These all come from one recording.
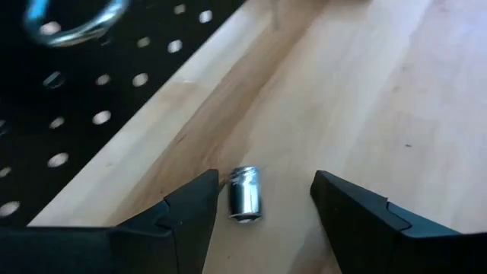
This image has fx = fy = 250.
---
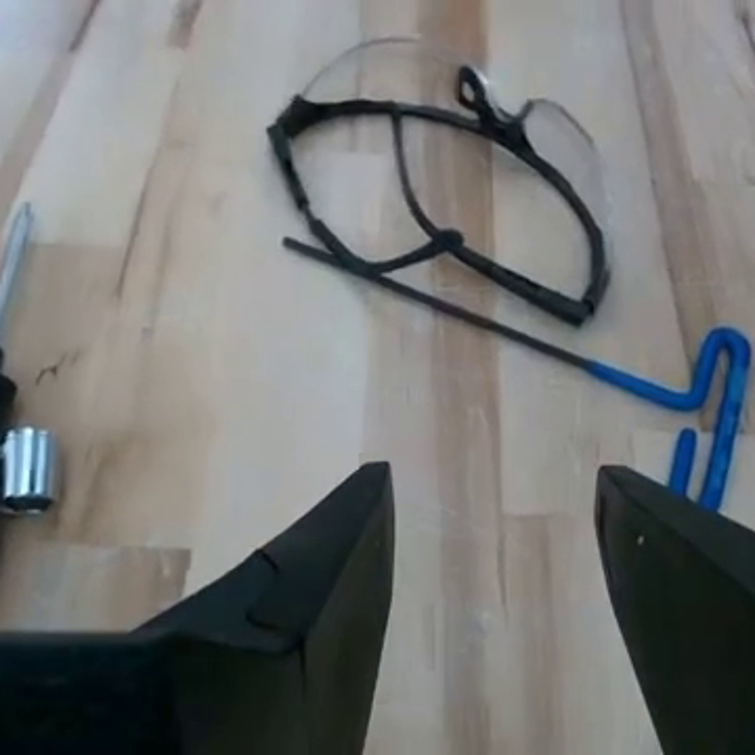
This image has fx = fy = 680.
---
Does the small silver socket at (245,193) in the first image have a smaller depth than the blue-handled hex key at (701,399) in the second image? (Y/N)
Y
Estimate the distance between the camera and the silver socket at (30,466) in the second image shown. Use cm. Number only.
18.6
